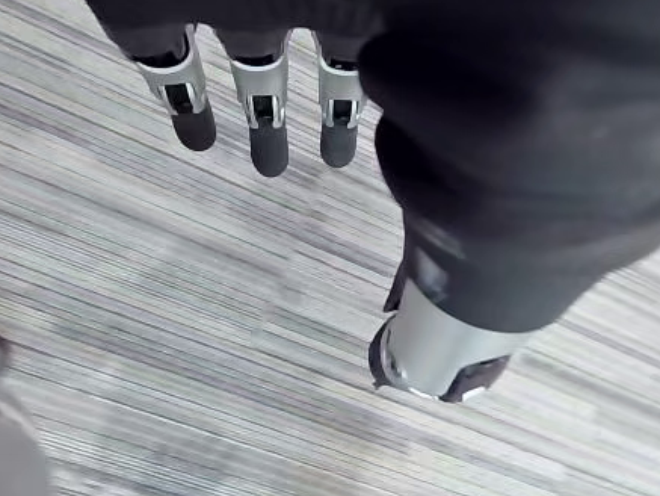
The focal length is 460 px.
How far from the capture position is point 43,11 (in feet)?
1.555

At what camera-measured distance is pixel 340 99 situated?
16.1 centimetres

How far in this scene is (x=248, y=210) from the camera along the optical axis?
54.1 centimetres

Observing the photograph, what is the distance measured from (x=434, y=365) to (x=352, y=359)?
0.473 m

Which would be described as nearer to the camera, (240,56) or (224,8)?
(224,8)

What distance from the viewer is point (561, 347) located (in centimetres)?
66.6

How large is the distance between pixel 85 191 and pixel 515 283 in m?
0.511

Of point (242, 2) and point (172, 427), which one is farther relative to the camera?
point (172, 427)

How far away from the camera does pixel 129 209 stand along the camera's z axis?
0.502 m

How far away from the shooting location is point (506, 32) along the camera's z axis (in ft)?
0.167

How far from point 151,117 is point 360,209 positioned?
27.0 centimetres

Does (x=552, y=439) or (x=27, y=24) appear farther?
(x=552, y=439)

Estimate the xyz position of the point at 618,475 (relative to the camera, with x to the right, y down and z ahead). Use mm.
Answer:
(421, 331, 693)

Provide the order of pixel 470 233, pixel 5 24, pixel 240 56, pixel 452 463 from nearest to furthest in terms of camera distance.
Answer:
pixel 470 233 < pixel 240 56 < pixel 5 24 < pixel 452 463

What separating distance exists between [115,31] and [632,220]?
103 millimetres

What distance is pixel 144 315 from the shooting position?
50.7 cm

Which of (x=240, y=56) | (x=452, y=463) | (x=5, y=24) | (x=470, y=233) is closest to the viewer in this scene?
(x=470, y=233)

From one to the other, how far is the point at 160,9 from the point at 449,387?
0.371 ft

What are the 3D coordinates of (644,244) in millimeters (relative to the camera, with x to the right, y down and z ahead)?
(51, -1, 76)

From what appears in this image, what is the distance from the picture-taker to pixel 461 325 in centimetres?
9.4

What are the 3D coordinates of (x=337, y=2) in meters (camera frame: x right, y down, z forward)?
(0.001, -0.040, 0.072)

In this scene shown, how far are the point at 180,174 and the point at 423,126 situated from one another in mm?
495

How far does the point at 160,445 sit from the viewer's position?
510 millimetres
